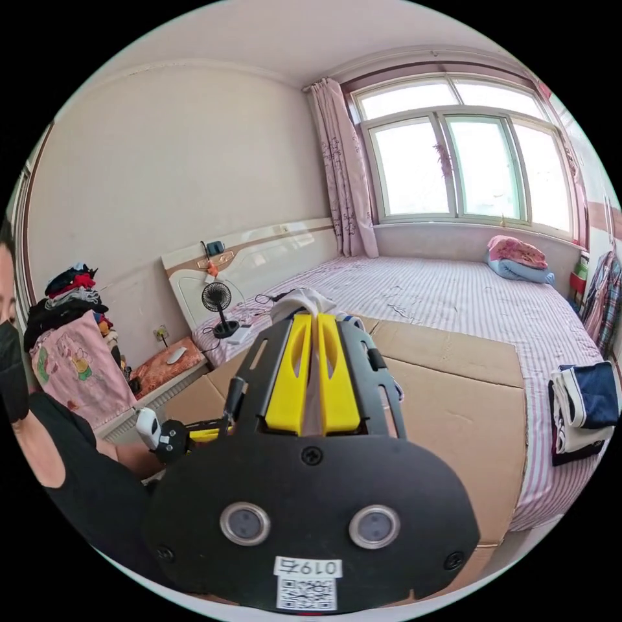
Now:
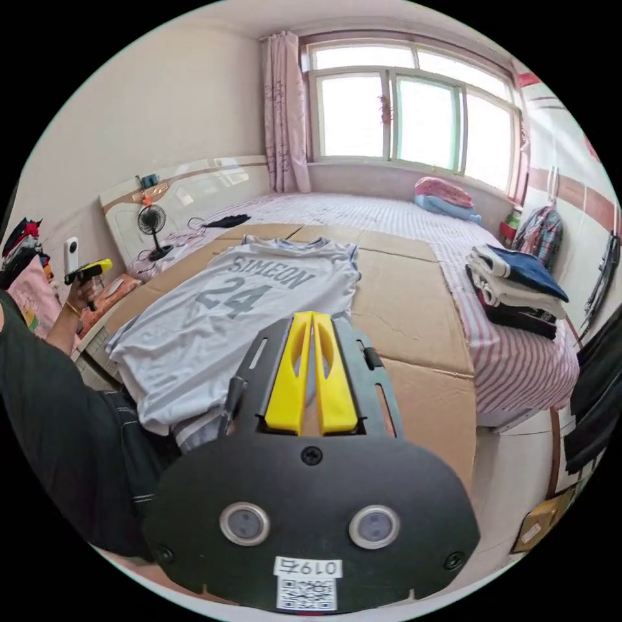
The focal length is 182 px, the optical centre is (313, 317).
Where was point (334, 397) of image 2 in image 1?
moved
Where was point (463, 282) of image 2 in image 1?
[543, 412]
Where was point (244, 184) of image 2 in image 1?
[312, 247]
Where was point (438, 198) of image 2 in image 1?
[513, 262]
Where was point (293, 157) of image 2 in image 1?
[359, 220]
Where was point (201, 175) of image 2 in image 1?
[268, 243]
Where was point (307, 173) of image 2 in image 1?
[374, 237]
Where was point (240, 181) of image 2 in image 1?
[307, 243]
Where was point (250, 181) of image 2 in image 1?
[317, 244]
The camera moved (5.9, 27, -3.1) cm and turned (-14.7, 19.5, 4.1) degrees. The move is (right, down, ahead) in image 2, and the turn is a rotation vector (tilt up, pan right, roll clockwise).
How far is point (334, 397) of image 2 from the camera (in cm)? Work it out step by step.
Match in image 1: it moved, so can't triangulate
Estimated depth: about 6.8 cm
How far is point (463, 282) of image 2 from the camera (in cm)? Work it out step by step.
Match in image 1: (543, 412)
Lens distortion: too large to triangulate
Estimated depth: about 50.1 cm
